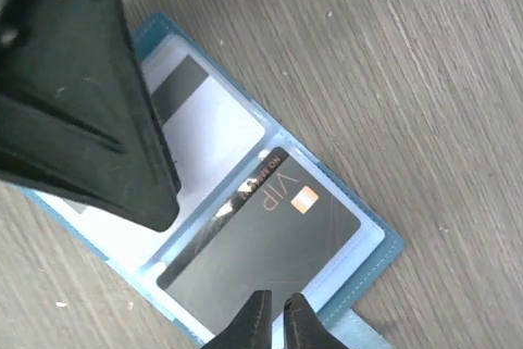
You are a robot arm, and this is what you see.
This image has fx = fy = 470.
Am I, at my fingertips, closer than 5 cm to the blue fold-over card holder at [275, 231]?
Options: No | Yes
No

